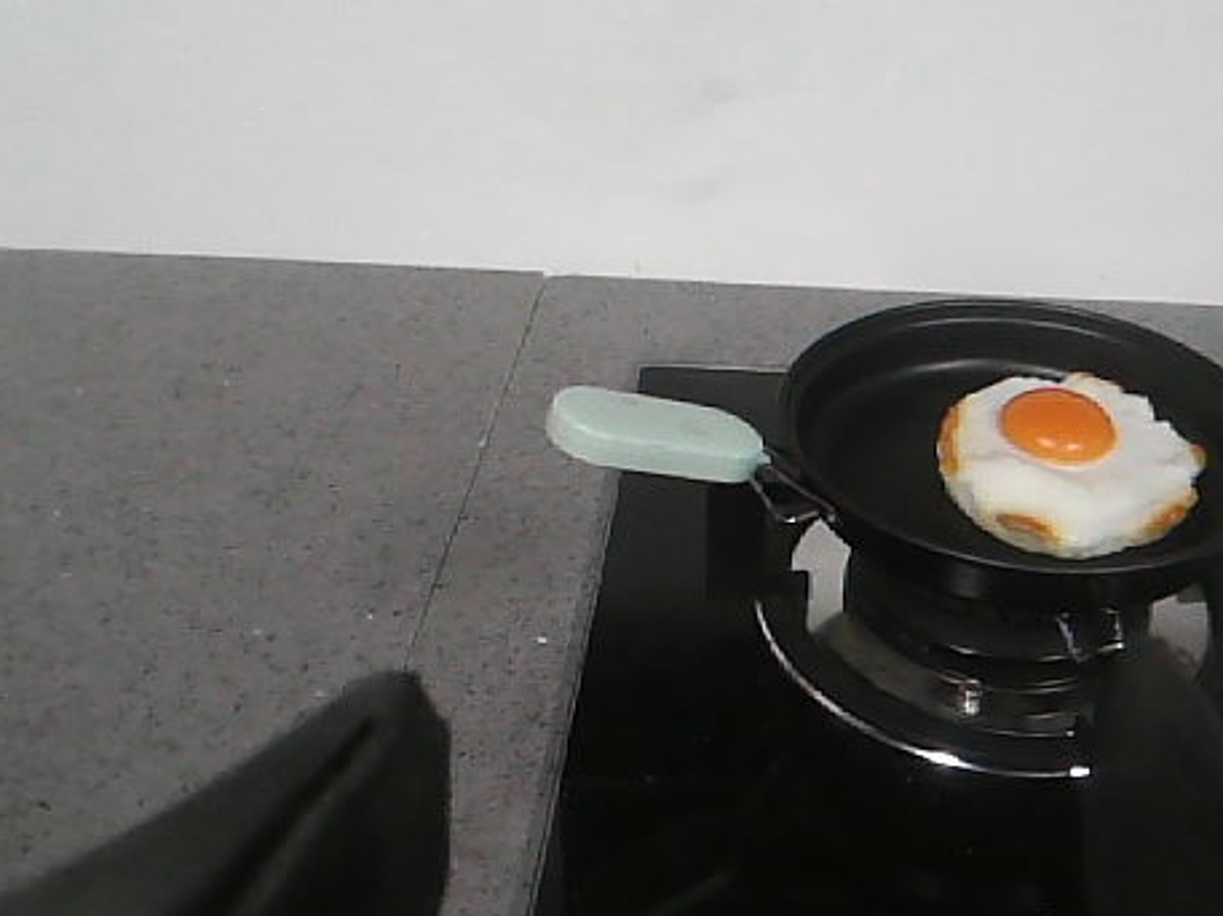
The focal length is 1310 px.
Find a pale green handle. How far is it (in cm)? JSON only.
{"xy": [619, 429], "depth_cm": 37.0}
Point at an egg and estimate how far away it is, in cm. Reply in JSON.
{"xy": [1063, 467], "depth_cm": 43.7}
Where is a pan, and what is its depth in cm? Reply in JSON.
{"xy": [868, 395], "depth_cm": 48.0}
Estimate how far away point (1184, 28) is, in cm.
63.8
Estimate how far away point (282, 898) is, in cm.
8.5
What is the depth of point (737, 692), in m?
0.444
